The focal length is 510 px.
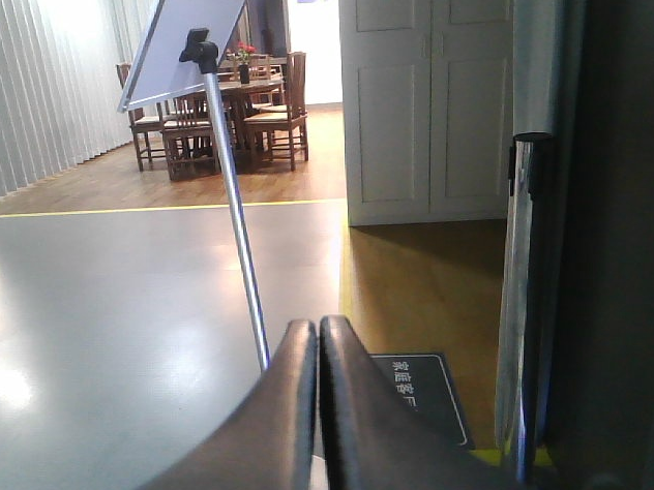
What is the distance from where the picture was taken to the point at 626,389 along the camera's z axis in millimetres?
874

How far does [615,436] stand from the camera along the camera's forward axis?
3.037 feet

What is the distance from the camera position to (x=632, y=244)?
0.839 m

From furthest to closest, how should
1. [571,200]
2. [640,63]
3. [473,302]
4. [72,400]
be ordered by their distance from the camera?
1. [473,302]
2. [72,400]
3. [571,200]
4. [640,63]

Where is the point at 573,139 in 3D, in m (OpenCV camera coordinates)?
(0.480, -0.207, 1.006)

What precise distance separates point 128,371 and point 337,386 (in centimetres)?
187.4

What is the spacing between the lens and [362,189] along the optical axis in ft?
9.972

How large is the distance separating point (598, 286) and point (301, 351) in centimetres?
99.6

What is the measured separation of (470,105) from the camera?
9.090ft

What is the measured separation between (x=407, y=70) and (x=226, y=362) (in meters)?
1.812

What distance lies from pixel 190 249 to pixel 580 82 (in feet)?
7.416

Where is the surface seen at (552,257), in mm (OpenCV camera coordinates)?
(465, 26, 1078)

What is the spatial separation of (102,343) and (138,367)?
0.258 metres

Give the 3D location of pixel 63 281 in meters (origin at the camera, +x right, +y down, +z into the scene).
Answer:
(-1.321, 0.184, 2.555)

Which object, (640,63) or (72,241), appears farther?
(72,241)

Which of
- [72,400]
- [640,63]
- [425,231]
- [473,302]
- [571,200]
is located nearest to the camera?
[640,63]

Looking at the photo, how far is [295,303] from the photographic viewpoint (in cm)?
218.9

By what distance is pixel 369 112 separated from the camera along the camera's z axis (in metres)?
2.842

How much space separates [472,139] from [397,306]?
4.042 ft

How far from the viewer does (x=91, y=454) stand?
1.428m

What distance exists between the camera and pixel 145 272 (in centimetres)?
258.8

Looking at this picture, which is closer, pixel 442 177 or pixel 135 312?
pixel 135 312
